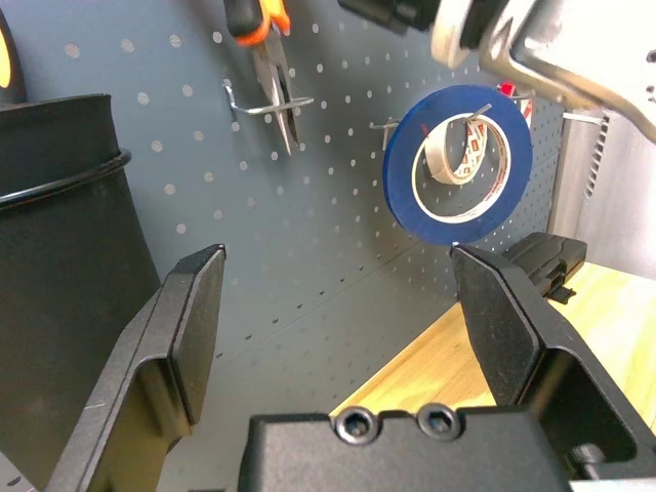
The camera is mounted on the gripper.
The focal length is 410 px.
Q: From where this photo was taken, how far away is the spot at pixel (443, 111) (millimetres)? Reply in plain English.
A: The photo places the spot at pixel (443, 111) at a depth of 294 mm.
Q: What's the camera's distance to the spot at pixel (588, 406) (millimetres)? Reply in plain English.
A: The camera sees the spot at pixel (588, 406) at a depth of 73 mm.
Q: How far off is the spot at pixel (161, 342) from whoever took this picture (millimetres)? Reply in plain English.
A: Looking through the camera, the spot at pixel (161, 342) is about 82 mm away.
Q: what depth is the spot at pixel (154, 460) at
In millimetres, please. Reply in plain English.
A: Relative to the camera, the spot at pixel (154, 460) sits at a depth of 81 mm.
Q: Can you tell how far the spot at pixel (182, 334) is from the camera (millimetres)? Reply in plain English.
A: Relative to the camera, the spot at pixel (182, 334) sits at a depth of 86 mm.
